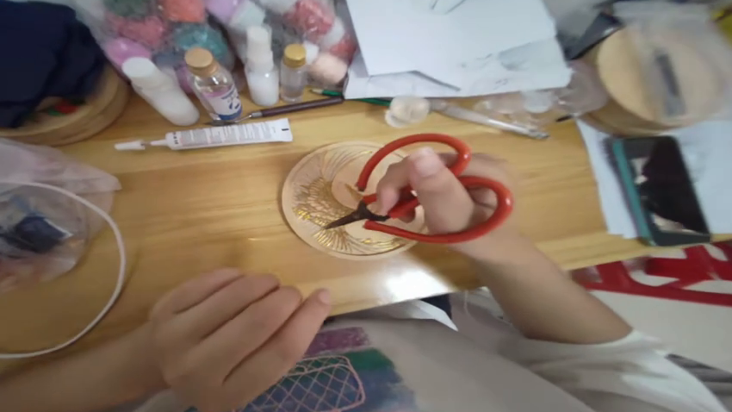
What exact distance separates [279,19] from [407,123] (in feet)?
0.537

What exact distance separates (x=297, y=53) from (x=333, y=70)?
62 mm

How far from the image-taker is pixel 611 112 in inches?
13.22

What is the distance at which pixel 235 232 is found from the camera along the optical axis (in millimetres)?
233

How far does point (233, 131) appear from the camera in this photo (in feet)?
0.759

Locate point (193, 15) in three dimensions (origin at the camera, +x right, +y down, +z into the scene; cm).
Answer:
(-12.3, -18.3, 16.3)

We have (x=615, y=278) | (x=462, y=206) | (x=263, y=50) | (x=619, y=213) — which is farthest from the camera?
(x=615, y=278)

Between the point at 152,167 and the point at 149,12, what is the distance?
0.157m

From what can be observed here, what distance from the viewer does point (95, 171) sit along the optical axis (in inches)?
7.55

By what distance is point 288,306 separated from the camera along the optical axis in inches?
5.05

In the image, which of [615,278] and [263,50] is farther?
[615,278]

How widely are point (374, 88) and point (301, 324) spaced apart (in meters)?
0.270

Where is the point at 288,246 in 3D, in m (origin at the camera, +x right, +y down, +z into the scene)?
(-0.073, 0.051, 0.248)

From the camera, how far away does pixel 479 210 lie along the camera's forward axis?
15.0 cm

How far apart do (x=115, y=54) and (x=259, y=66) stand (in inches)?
4.52

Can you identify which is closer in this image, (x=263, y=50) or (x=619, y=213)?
(x=263, y=50)

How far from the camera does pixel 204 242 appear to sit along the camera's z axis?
22.5 centimetres

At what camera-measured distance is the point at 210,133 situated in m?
0.222

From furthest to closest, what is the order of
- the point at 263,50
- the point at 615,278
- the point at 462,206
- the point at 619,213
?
the point at 615,278 → the point at 619,213 → the point at 263,50 → the point at 462,206

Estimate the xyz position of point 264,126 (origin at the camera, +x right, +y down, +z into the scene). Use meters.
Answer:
(-0.098, -0.103, 0.245)

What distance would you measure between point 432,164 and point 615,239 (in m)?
0.328

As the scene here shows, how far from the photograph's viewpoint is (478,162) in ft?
0.480

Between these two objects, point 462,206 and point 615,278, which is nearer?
point 462,206
